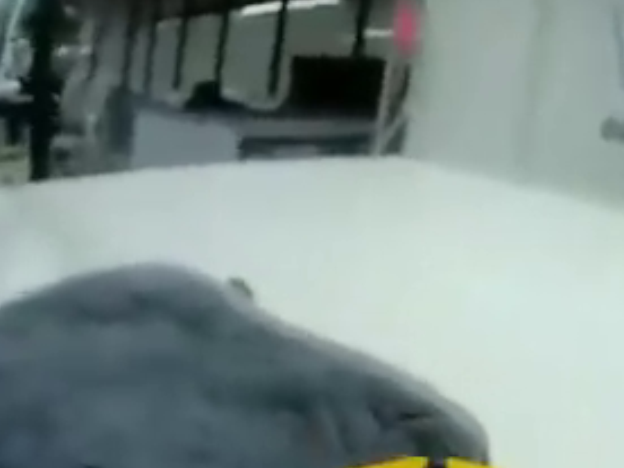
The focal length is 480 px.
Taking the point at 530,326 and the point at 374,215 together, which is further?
the point at 374,215

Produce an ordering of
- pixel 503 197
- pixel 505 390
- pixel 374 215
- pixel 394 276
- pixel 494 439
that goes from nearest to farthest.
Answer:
pixel 494 439
pixel 505 390
pixel 394 276
pixel 374 215
pixel 503 197

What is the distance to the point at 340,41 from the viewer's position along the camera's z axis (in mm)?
3769

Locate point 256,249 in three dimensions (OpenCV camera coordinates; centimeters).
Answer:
(-4.5, 1.3, 38.5)

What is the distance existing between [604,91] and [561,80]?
0.245 meters

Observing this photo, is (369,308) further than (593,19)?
No

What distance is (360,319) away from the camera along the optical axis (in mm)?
275

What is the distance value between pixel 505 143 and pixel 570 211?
1845 mm

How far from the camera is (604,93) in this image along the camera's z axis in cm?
206.8

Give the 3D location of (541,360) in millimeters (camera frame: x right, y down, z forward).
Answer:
(123, 70, 234)

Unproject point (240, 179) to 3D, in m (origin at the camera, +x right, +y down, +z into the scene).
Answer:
(-0.100, -0.074, 0.663)

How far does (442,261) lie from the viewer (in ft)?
1.283

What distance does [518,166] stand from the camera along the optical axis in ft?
7.701

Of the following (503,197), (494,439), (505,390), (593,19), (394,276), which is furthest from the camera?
(593,19)

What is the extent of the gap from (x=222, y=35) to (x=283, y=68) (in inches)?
40.96

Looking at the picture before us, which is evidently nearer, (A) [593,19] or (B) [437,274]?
(B) [437,274]

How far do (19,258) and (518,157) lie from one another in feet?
7.964

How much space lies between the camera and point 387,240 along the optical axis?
0.438 m

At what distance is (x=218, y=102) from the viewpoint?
2652mm

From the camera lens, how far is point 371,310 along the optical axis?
28.9 cm

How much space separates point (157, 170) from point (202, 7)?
195.06 inches

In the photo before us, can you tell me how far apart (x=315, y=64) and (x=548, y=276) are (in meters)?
3.327

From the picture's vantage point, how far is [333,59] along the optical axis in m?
3.295
